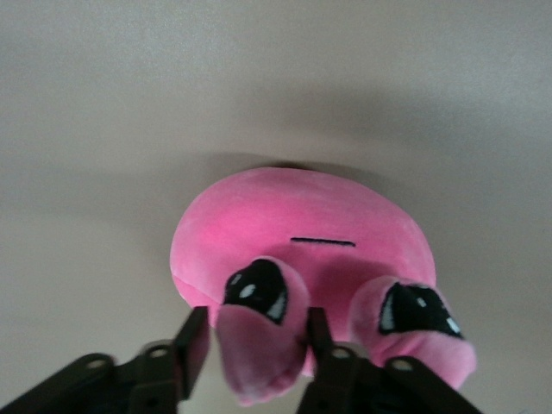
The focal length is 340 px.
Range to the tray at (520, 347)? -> I can't find the tray in this picture.
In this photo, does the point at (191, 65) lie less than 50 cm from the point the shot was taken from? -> Yes
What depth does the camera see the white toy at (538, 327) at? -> I can't tell, because I don't see any white toy.
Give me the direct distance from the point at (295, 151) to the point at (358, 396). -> About 21.4 cm apart.
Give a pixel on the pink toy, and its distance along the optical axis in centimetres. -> (303, 259), 18.1 cm
